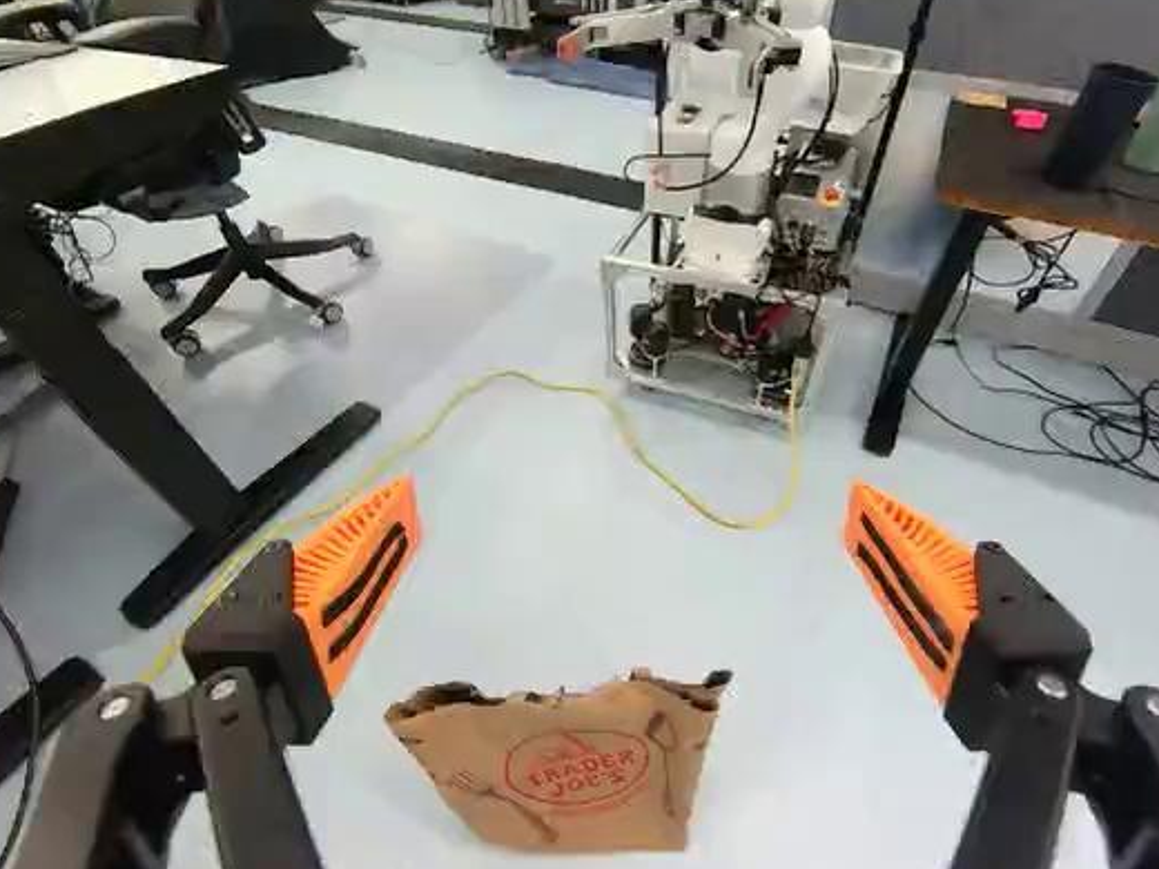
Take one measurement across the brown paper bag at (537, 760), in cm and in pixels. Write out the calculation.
True size ~ 33.3 cm
Edges: (417, 760), (700, 760)
Size in pixels = 700 - 417 = 283 px
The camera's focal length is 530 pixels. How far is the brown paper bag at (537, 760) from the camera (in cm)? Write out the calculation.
Depth = focal length * true size / size in pixels = 530 * 33.3 / 283 = 62.4 cm
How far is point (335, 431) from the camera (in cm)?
125.3
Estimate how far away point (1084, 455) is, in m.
1.247
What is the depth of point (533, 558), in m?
1.066
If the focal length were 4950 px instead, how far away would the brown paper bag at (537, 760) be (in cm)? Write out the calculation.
Depth = focal length * true size / size in pixels = 4950 * 33.3 / 283 = 582.5 cm
